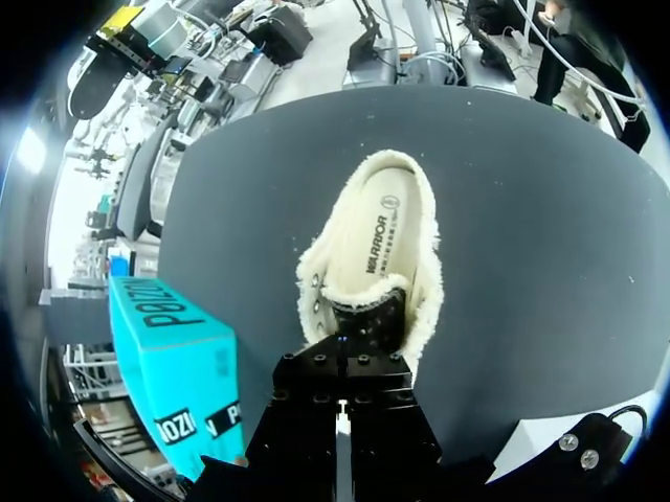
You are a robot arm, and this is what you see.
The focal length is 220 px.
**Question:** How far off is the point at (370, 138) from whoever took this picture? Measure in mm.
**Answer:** I'd estimate 231 mm.

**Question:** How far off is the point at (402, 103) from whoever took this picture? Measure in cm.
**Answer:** Its depth is about 21.7 cm.

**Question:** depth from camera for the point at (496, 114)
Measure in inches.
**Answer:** I'd say 6.6 in.

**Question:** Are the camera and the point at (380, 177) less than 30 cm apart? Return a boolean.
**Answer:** True

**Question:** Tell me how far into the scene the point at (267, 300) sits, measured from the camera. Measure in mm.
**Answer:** Estimated at 268 mm.

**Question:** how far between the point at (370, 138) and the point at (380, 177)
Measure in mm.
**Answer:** Just about 81 mm.

